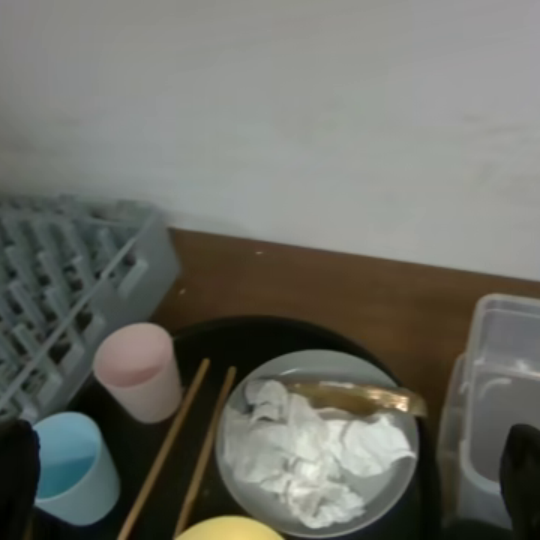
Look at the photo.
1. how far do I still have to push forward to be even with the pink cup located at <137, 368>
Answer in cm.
33.0 cm
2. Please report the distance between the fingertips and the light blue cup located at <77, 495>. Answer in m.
0.356 m
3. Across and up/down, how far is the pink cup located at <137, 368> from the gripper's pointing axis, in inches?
left 5.2 in, down 8.7 in
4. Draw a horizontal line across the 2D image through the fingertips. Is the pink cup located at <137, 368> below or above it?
above
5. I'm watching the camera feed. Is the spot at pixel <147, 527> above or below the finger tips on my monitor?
below
